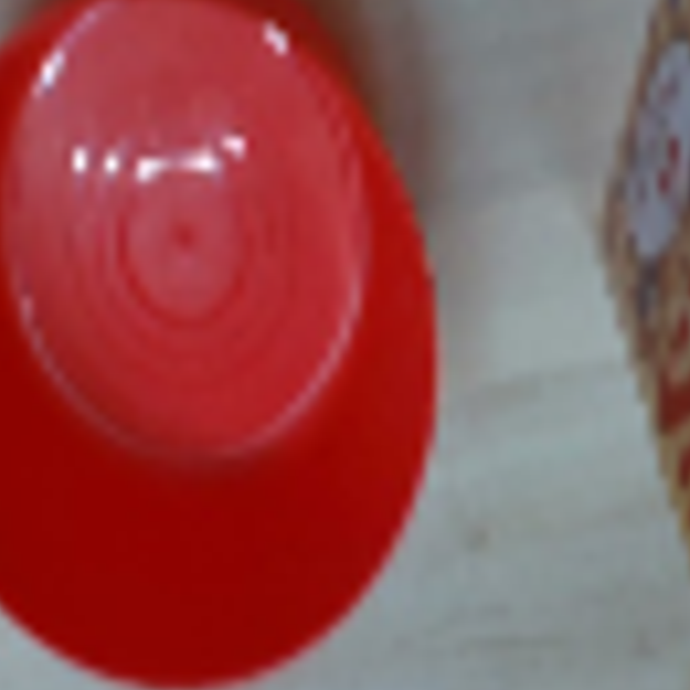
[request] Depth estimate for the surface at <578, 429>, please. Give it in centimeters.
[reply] Around 33.2 cm.
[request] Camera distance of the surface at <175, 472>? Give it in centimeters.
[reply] Around 31.9 cm.
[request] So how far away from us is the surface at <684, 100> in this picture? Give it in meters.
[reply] Around 0.274 m.
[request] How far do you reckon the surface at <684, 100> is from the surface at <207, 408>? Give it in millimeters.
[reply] Around 124 mm.
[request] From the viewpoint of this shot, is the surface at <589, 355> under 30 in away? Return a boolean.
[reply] True
